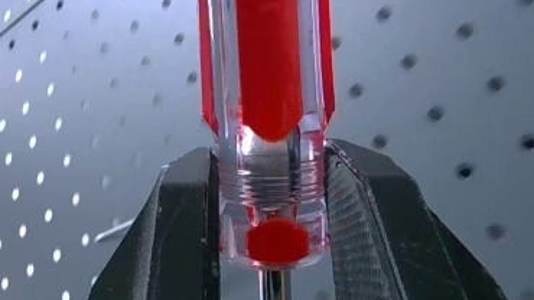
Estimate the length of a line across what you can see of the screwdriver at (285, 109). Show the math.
Actual size ≈ 2.4 cm
Edge pixels: (203, 113), (332, 107)
Size in pixels = √((332 − 203)² + (113 − 107)²) = 129 px
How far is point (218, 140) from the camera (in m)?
0.103
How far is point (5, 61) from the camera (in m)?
0.399
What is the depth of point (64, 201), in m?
0.337
